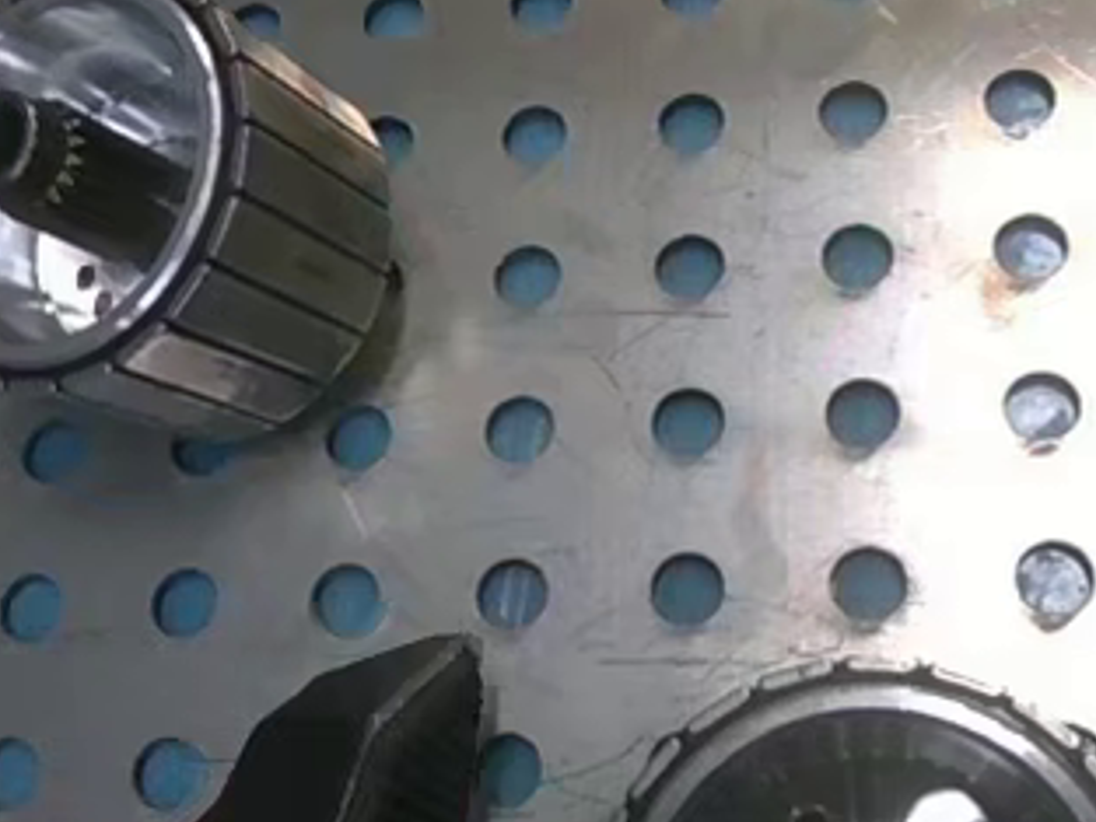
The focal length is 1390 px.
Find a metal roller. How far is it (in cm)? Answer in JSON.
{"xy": [148, 232], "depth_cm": 11.2}
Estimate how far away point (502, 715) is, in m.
0.12
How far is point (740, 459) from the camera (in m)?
0.12
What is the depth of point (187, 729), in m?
0.12
